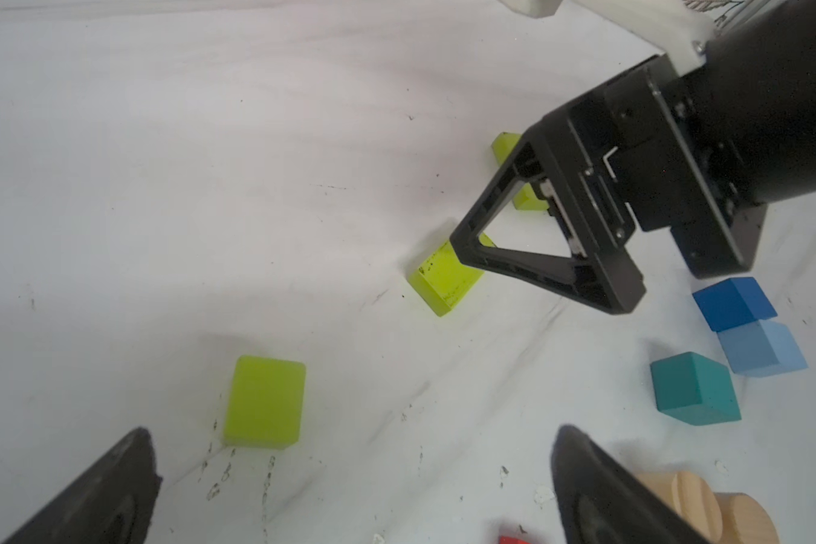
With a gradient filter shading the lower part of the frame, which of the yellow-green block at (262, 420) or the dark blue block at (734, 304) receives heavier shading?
the yellow-green block

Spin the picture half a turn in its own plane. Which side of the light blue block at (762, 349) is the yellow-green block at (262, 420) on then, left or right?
right

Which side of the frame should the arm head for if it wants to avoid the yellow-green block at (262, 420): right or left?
right

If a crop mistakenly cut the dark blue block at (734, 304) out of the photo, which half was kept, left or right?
left

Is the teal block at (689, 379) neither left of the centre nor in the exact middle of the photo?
yes

